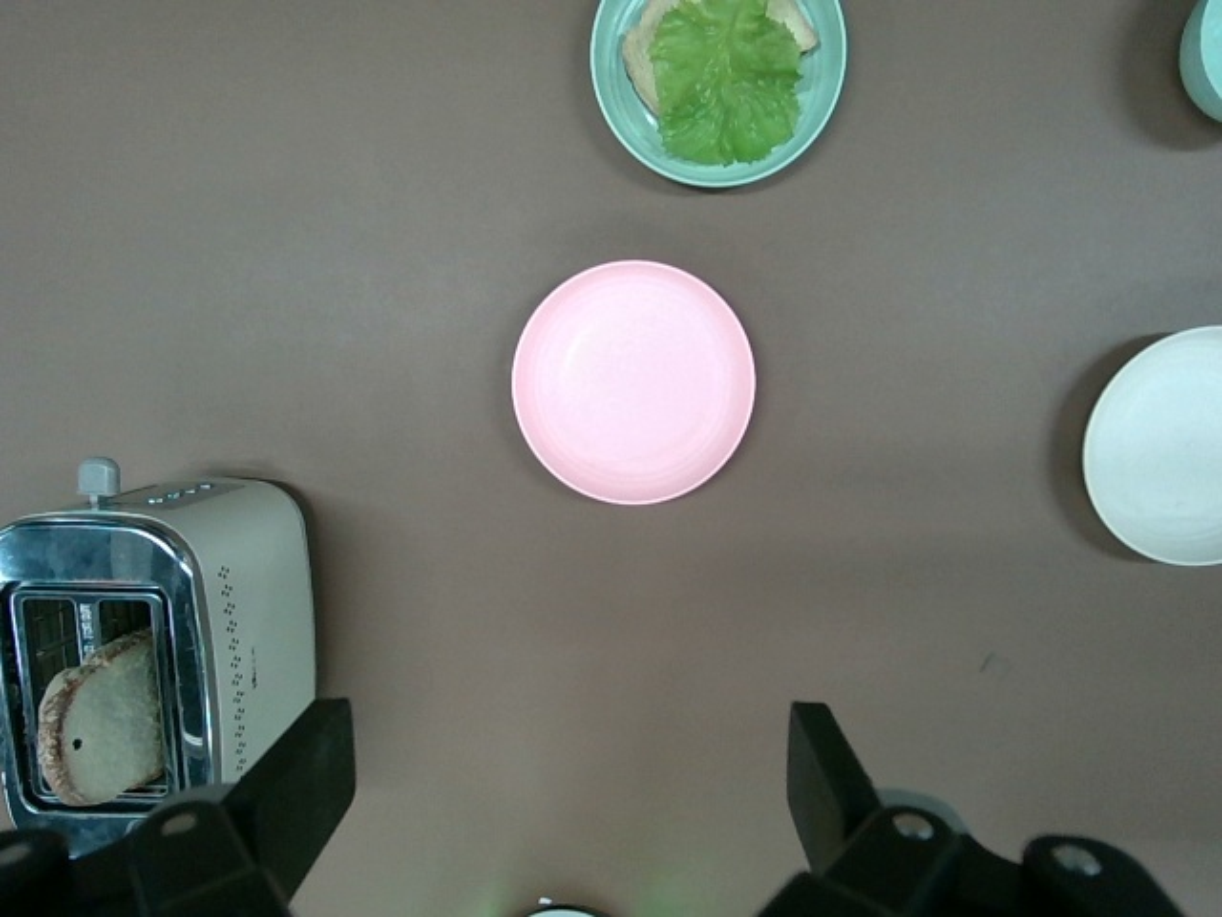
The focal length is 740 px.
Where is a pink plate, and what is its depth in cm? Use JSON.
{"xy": [634, 371], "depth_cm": 62.6}
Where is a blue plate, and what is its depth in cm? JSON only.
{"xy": [625, 113], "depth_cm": 58.6}
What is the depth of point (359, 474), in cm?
64.8
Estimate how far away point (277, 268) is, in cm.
62.4
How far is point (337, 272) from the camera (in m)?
0.62
